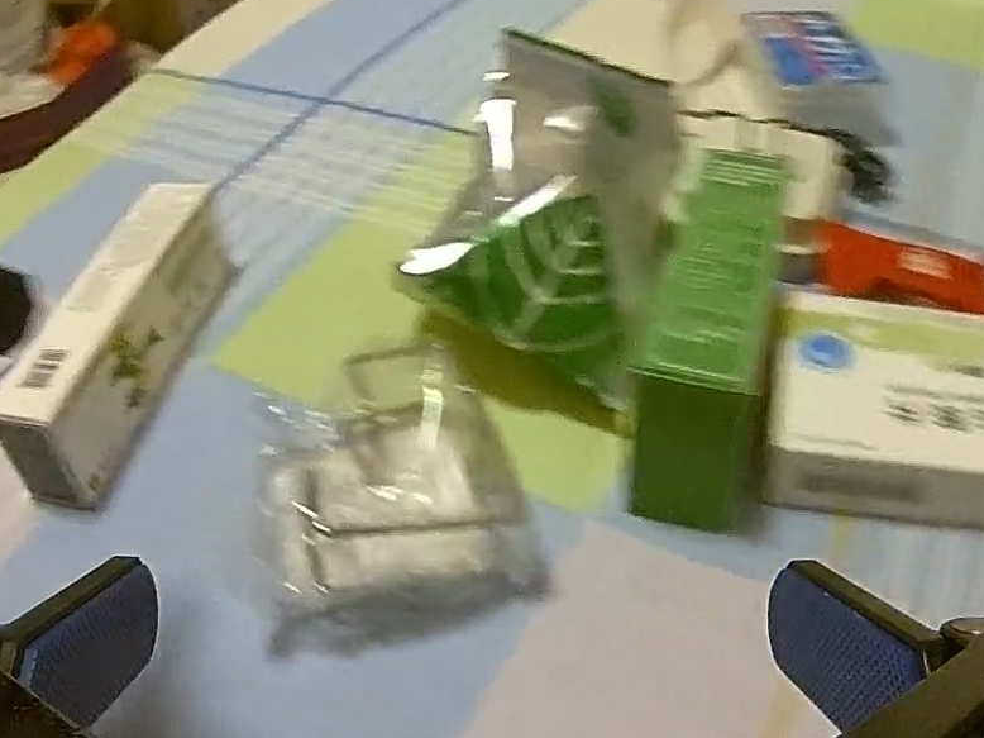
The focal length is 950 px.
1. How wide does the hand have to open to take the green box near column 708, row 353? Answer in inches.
1.4 inches
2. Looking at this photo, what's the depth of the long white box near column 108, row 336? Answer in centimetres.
28.6 centimetres
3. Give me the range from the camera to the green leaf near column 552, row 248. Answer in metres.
0.302 metres
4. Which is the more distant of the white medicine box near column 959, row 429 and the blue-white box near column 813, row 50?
the blue-white box
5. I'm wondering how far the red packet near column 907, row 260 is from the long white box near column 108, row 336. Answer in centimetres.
27.2 centimetres
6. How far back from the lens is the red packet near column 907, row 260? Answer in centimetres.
30.9 centimetres
